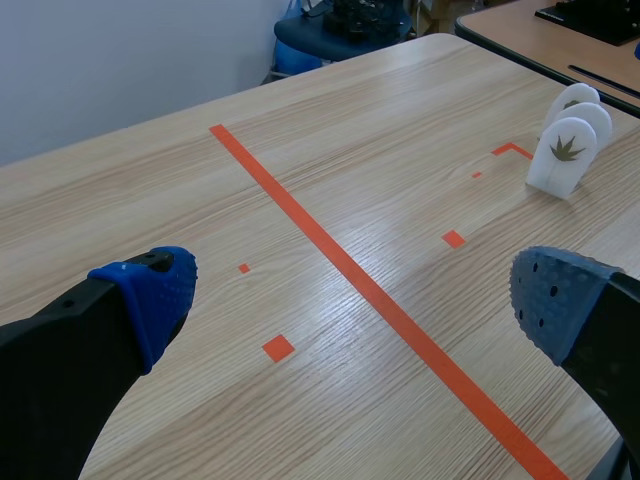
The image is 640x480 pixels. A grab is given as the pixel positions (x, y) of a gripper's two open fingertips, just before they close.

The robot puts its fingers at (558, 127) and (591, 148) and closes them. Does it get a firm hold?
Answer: No

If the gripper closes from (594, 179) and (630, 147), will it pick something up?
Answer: No

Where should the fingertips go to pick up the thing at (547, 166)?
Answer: [[544, 119], [607, 157]]

